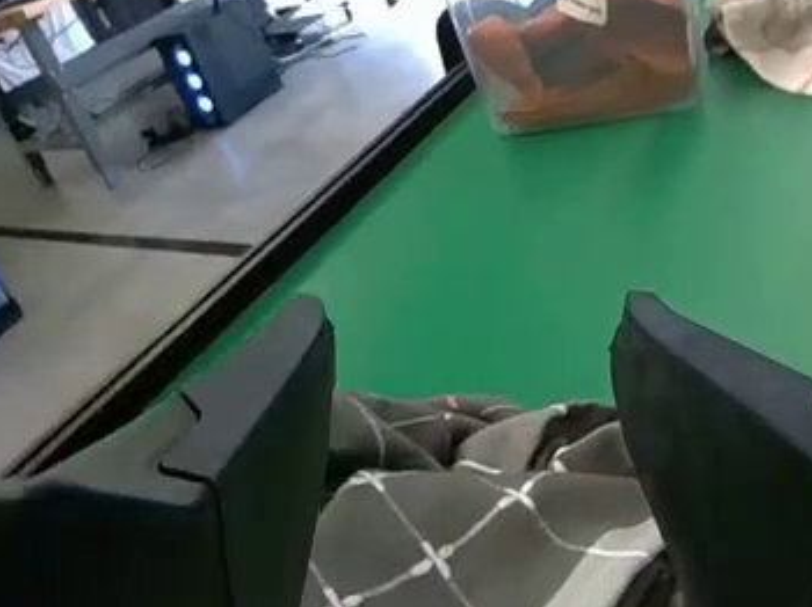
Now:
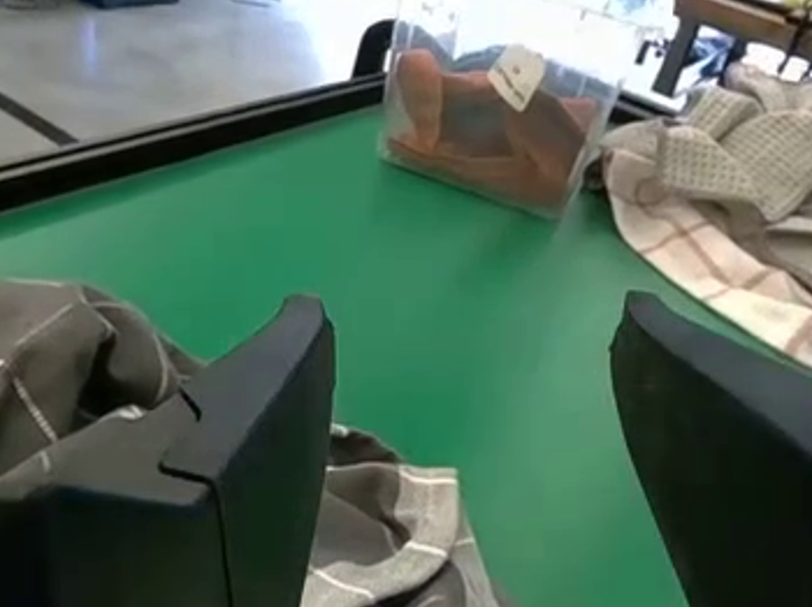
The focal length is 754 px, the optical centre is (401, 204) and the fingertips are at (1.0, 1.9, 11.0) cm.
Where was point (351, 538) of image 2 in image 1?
[611, 504]
